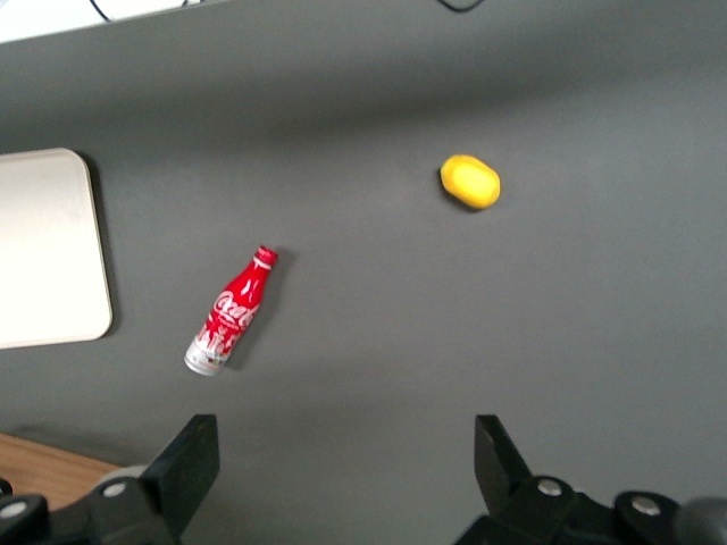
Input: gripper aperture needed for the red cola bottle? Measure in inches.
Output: approx. 2.1 inches
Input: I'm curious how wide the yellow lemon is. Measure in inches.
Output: approx. 2.2 inches
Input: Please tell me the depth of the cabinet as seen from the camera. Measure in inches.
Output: approx. 23.6 inches
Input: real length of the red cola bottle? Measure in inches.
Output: approx. 7.7 inches
